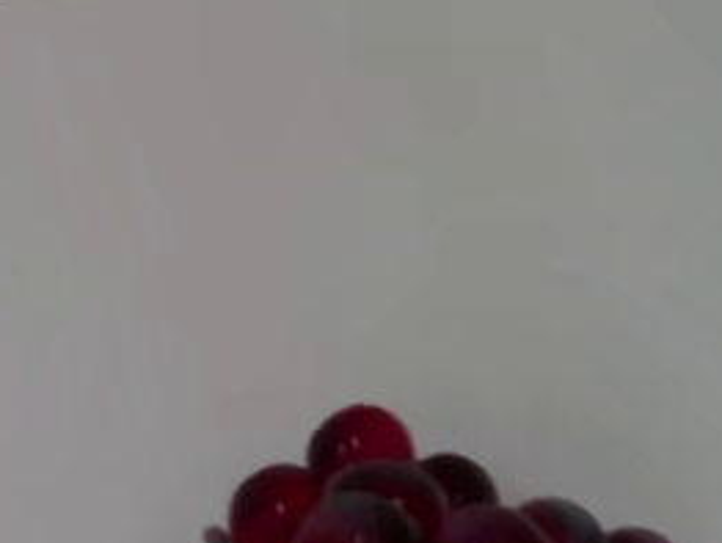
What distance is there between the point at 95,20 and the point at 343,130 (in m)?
0.07

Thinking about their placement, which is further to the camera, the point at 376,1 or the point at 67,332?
the point at 376,1

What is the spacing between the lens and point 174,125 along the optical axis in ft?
1.12

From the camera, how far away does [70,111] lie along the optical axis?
34.9 cm

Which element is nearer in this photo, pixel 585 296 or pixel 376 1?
pixel 585 296

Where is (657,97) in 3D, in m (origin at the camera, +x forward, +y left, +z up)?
(0.325, -0.057, 0.034)

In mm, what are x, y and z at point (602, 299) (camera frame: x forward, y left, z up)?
(294, -42, -5)

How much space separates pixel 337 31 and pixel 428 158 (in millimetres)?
45

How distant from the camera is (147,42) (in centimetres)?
36.0

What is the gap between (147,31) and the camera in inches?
14.30

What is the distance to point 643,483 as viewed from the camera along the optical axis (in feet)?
0.88

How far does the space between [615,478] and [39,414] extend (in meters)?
0.10

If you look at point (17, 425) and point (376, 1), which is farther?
point (376, 1)

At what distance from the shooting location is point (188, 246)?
31.7cm

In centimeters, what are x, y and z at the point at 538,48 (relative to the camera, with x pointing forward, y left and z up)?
(34.0, -3.6, 4.5)

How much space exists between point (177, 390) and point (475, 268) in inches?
2.26

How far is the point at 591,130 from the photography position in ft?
1.06

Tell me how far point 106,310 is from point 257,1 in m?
0.09

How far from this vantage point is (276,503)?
23.1 centimetres

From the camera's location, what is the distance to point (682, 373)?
28.1 centimetres

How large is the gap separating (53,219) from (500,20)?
0.10 metres
